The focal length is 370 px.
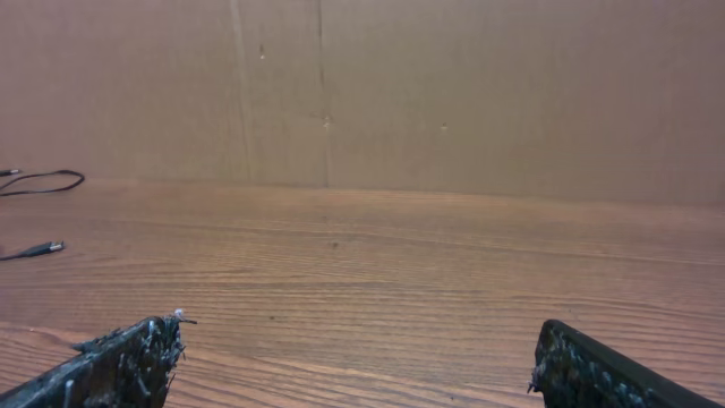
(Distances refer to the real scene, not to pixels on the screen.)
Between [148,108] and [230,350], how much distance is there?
0.52 meters

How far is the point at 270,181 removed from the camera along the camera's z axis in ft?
2.22

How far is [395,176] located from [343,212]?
124mm

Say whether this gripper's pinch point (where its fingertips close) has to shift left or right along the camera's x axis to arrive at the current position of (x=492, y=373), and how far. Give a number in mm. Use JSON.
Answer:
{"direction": "right", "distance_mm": 108}

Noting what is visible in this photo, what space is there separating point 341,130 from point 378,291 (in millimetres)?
313

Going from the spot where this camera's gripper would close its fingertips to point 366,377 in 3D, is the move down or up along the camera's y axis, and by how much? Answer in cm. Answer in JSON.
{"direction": "down", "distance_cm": 10.8}

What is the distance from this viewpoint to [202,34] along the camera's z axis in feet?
1.94

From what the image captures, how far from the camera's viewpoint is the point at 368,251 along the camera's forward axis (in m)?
0.47

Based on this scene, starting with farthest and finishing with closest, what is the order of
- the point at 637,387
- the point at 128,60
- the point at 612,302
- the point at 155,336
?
the point at 128,60, the point at 612,302, the point at 155,336, the point at 637,387

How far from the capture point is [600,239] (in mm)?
474

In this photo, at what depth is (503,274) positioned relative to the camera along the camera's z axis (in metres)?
0.41

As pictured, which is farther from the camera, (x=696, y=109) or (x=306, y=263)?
(x=696, y=109)

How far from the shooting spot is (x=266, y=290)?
400mm

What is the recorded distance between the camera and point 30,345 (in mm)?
336

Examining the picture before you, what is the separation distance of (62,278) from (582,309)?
1.883ft

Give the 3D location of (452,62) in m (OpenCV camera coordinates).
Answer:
(0.139, -0.206, 0.544)

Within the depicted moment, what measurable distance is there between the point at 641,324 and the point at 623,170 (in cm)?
31.0

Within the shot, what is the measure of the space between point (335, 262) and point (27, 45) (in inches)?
27.50

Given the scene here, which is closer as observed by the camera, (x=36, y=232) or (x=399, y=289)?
(x=399, y=289)

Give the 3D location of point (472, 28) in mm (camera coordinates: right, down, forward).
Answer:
(162, -246, 521)

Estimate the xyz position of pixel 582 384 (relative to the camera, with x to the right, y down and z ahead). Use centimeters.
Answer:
(4.7, 3.8, 7.6)

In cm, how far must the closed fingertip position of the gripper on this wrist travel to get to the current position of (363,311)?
28.2

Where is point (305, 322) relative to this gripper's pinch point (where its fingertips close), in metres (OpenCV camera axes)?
(-0.052, 0.082, 0.261)

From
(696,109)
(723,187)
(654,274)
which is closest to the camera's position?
(654,274)

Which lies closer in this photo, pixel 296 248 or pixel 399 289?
pixel 399 289

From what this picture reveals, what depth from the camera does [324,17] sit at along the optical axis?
0.55 meters

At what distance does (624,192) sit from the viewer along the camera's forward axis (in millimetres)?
573
